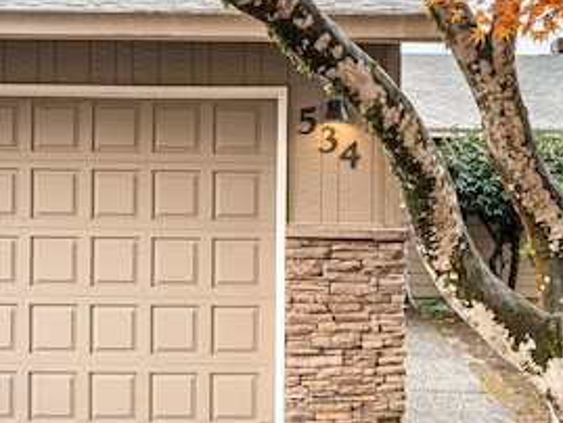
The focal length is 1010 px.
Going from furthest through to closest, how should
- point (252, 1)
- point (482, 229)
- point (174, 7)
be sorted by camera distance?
point (482, 229)
point (174, 7)
point (252, 1)

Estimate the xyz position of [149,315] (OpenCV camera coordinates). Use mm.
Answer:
(-793, 625, 6162)

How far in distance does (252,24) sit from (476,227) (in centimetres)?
718

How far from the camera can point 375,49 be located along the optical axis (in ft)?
19.4

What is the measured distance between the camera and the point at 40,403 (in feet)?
20.3

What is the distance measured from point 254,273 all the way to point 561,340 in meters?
2.58

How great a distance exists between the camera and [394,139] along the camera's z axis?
3725 mm

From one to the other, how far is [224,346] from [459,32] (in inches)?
106

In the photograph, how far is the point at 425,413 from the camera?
6775mm

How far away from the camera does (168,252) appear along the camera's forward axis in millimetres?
6149

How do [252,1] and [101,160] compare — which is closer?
[252,1]

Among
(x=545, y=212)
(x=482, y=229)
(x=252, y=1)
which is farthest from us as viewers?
(x=482, y=229)

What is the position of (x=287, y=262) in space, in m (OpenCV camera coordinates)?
(0.04, 0.30, 5.93)

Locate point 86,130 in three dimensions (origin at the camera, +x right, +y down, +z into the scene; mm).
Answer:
(-1169, -486, 6156)

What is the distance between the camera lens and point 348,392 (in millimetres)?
5919

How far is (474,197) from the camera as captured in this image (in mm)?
11553

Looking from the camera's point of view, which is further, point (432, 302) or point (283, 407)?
point (432, 302)

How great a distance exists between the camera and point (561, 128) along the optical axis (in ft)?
42.1

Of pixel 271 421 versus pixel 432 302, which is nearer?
pixel 271 421

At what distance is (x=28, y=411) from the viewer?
6215 mm

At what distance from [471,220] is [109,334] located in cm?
669

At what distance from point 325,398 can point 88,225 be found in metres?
1.76

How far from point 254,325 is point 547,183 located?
238 cm
